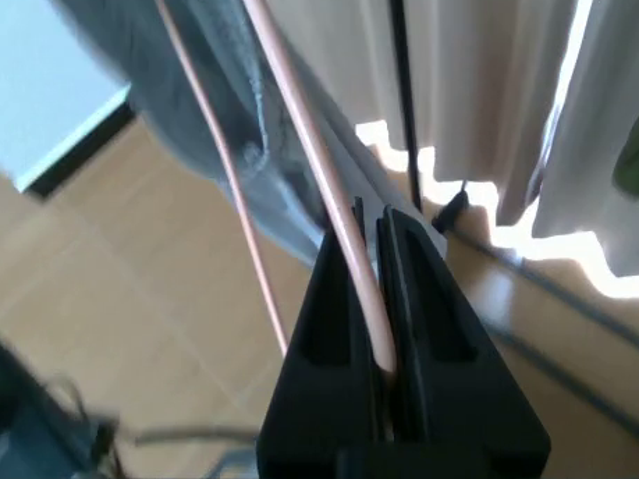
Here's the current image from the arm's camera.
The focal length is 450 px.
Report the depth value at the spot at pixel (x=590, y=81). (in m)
0.627
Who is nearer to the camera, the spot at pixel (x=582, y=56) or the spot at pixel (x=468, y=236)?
spot at pixel (x=582, y=56)
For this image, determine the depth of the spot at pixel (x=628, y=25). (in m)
0.538
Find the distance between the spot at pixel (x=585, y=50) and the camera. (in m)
0.595
